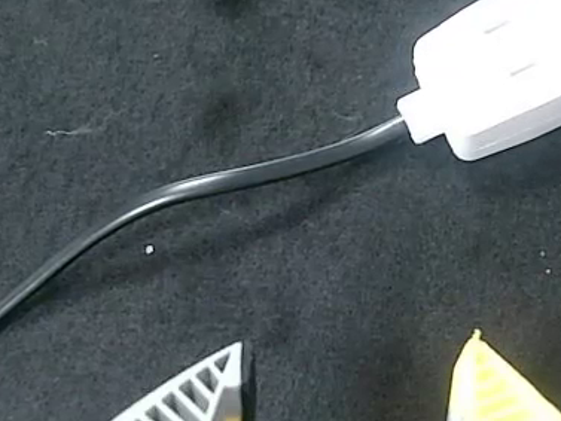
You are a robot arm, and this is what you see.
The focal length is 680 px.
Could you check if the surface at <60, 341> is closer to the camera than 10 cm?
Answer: no
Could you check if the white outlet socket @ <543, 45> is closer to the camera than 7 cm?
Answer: no
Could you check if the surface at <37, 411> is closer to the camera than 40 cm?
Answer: yes
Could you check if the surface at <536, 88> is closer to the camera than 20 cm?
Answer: yes
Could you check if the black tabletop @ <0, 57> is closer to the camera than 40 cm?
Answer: yes
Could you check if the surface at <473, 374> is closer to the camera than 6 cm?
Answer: no
